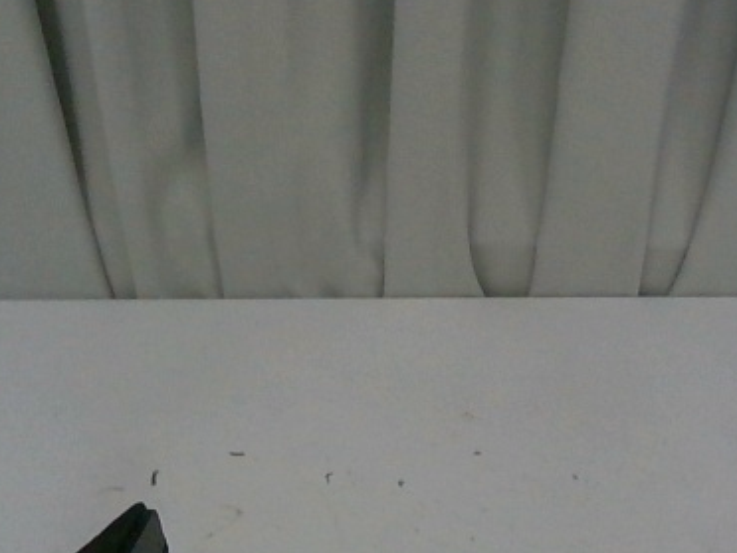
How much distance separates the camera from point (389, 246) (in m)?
0.62

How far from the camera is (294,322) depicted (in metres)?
0.67

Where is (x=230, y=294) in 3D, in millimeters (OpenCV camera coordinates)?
(-111, 15, 643)

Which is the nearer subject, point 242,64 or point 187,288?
point 242,64

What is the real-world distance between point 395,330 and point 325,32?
24.2 cm

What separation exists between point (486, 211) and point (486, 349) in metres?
0.11

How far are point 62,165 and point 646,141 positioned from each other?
1.412 ft

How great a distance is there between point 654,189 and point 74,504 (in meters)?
0.47

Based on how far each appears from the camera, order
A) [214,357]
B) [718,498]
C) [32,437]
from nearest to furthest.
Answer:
1. [718,498]
2. [32,437]
3. [214,357]

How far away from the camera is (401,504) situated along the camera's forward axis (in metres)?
0.46

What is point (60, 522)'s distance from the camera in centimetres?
45.4

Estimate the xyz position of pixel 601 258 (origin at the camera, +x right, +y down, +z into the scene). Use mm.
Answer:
(182, -13, 615)

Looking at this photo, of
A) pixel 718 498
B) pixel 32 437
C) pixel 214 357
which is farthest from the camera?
pixel 214 357

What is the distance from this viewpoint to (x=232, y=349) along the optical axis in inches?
24.89

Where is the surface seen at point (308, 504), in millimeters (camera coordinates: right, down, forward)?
(-36, 136, 464)

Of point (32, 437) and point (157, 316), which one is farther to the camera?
point (157, 316)

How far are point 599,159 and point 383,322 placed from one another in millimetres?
218

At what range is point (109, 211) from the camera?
63.0 cm

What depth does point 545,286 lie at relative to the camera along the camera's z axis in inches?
24.82

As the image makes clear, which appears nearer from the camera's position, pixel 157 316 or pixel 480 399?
pixel 480 399

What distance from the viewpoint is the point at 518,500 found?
465 millimetres

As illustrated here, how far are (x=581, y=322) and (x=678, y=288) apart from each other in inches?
3.23

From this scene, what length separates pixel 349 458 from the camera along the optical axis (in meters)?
0.50
